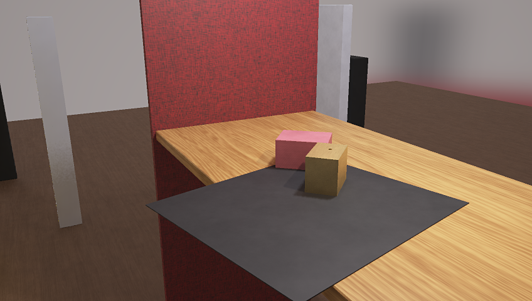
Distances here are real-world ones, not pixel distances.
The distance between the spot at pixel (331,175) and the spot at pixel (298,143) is 15.1 cm.
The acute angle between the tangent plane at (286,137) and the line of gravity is 89 deg.
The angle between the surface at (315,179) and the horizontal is 90 deg.
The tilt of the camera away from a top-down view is 72 deg.
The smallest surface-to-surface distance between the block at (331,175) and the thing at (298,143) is 2.5 cm.
